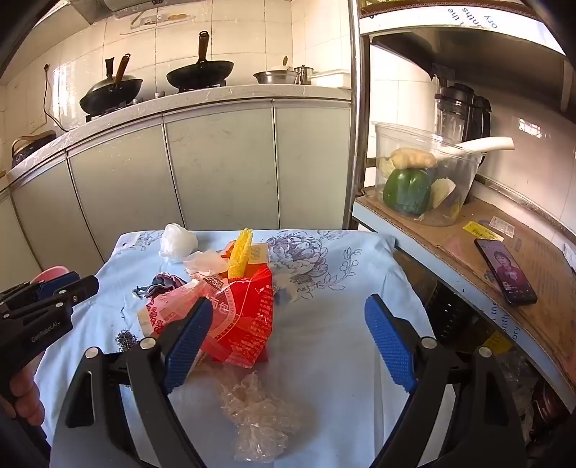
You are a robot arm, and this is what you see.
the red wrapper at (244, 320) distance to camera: 18 cm
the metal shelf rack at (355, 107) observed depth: 36 cm
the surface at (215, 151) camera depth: 71 cm
